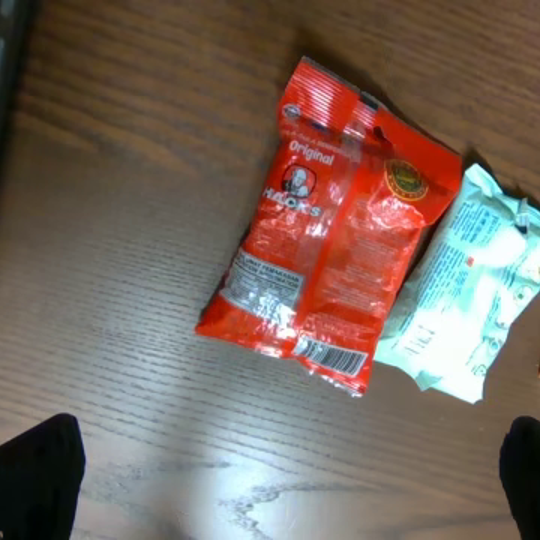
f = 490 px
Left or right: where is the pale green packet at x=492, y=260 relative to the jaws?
For the pale green packet at x=492, y=260, it's right.
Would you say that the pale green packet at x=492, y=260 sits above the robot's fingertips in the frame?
Yes.
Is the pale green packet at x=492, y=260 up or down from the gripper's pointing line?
The gripper should go down.
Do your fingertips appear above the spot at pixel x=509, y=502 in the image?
Yes.
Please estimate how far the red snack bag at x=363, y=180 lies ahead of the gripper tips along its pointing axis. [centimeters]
The red snack bag at x=363, y=180: 18.4 centimeters.
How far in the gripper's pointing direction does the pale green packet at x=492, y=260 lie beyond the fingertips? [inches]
Something like 7.4 inches.
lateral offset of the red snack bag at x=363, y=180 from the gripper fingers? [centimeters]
I'd say 4.1 centimeters right.
